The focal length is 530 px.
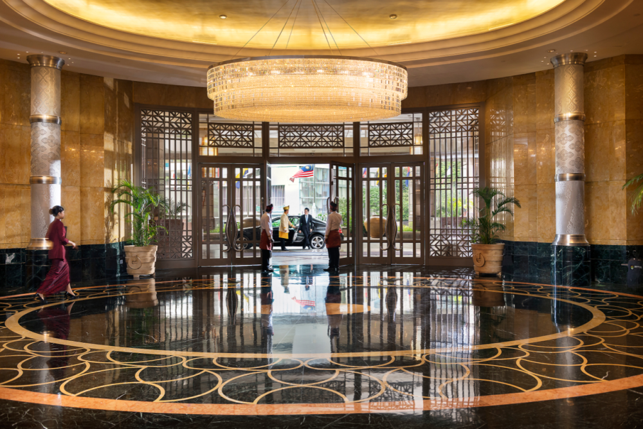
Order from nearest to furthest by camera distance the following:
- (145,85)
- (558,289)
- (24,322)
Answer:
(24,322) → (558,289) → (145,85)

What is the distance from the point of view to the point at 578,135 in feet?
28.3

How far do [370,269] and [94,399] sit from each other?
7664mm

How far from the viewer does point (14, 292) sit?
26.7 feet

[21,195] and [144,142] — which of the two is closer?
[21,195]

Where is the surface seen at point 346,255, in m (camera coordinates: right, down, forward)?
(0.56, 0.89, 11.74)

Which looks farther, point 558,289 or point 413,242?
point 413,242

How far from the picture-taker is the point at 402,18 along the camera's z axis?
880cm

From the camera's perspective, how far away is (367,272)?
10234 millimetres

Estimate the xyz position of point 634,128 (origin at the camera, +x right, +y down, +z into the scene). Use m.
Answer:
(5.09, -1.39, 8.67)

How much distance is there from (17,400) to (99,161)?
715 centimetres

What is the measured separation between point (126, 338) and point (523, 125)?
799 centimetres

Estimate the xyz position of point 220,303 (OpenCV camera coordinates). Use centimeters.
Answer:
(-133, 116, 698)

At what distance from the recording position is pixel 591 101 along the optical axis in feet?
29.9

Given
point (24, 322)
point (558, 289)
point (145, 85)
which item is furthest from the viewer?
point (145, 85)

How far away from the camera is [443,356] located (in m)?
4.37

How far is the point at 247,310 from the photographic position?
21.1 ft

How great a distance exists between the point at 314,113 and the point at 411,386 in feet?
16.2

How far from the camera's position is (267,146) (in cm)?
1169

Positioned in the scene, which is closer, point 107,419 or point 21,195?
point 107,419

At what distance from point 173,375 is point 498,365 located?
96.8 inches

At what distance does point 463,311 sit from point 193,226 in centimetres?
685

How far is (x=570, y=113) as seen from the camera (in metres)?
8.66
